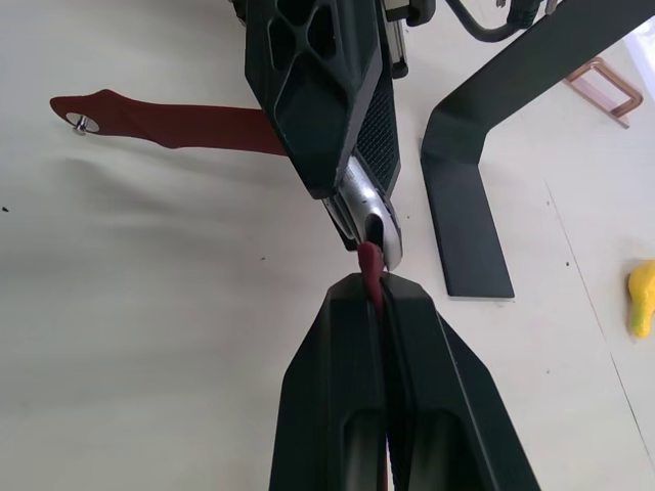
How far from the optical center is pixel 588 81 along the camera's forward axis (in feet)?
1.493

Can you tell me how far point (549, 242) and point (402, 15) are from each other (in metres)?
0.235

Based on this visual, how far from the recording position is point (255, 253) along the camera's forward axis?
17.1cm

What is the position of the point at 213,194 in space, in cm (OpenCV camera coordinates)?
(-4.8, -2.1, 17.1)

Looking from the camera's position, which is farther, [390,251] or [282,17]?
[390,251]

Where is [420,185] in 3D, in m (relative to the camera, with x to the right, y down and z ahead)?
(0.058, -0.037, 0.250)

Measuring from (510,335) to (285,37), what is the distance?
0.730 feet

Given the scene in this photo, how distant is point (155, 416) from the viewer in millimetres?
132

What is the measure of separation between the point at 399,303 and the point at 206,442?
0.327 feet

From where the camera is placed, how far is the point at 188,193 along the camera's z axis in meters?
0.165

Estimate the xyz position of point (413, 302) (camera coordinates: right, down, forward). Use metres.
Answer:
(0.016, 0.011, 0.076)

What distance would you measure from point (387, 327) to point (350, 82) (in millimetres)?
46

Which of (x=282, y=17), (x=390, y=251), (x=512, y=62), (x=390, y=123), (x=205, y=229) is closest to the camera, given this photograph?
(x=282, y=17)

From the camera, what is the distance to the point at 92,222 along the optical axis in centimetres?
14.4

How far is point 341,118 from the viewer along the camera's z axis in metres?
0.075

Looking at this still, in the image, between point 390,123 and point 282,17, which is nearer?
point 282,17

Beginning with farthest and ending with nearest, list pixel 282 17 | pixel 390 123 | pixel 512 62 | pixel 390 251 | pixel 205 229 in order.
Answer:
pixel 512 62 → pixel 205 229 → pixel 390 123 → pixel 390 251 → pixel 282 17

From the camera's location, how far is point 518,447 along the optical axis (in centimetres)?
5.7

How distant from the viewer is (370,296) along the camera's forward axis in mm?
79

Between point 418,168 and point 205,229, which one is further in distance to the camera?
point 418,168

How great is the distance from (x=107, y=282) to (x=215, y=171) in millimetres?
64

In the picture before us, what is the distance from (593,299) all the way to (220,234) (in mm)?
288

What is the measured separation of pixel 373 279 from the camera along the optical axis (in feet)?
0.263
